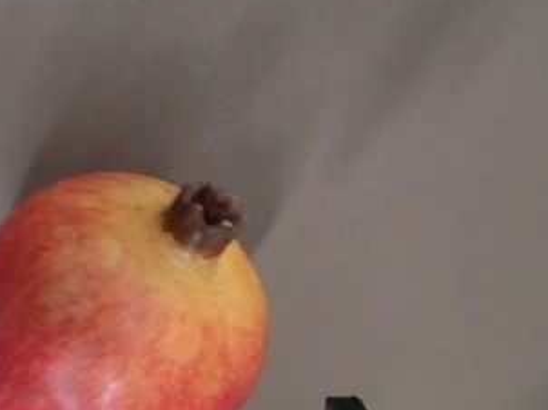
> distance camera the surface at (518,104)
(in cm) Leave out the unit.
24.3
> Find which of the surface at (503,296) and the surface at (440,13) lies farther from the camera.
surface at (503,296)
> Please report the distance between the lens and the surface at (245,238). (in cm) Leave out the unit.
22.6
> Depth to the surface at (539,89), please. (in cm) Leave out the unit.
24.4
